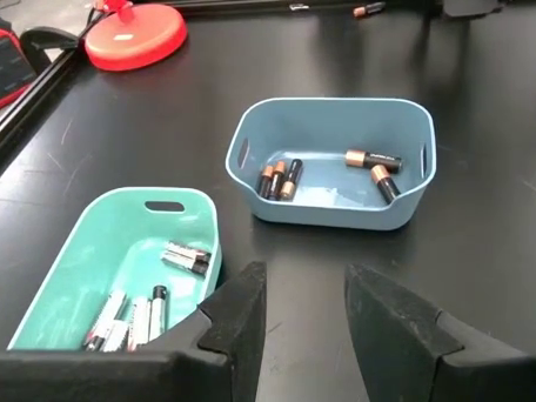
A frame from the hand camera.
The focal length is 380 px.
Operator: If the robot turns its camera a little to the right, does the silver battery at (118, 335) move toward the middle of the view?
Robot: no
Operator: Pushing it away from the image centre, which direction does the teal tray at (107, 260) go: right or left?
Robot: left
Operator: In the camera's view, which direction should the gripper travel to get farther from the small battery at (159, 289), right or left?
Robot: right
